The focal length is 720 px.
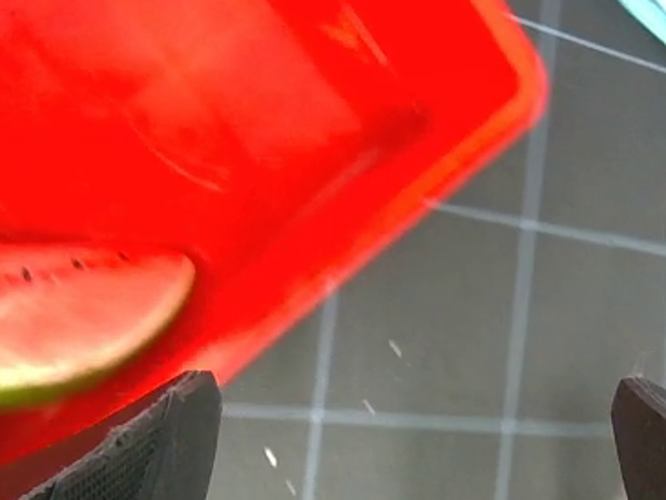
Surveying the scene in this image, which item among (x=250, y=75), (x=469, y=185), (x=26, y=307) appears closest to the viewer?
(x=26, y=307)

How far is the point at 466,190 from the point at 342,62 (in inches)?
3.42

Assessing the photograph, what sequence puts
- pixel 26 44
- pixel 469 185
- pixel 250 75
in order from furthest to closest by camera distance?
pixel 469 185 → pixel 250 75 → pixel 26 44

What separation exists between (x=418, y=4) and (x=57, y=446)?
250 mm

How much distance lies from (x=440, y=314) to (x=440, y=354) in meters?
0.020

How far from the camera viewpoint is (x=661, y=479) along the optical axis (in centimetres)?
11.2

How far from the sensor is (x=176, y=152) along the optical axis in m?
0.321

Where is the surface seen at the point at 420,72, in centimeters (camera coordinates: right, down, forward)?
(4.1, -8.2, 33.5)

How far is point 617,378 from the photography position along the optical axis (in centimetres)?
38.4

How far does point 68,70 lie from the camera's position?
12.27 inches

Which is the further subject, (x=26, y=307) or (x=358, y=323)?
(x=358, y=323)

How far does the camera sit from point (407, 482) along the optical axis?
34.2cm

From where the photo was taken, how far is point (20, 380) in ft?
0.831

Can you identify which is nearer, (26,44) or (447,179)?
(447,179)

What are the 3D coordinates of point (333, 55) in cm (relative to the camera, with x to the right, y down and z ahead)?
(0.1, -9.0, 34.6)

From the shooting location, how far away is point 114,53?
0.317 metres

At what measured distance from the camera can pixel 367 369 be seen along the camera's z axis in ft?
1.118

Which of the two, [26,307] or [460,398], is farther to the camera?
[460,398]

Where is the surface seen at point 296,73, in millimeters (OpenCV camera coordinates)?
(-15, -80, 340)

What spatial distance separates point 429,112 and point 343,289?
95 mm

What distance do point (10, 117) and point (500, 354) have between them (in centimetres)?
24.4

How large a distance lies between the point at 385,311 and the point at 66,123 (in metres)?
0.159

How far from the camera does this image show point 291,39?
34.0cm
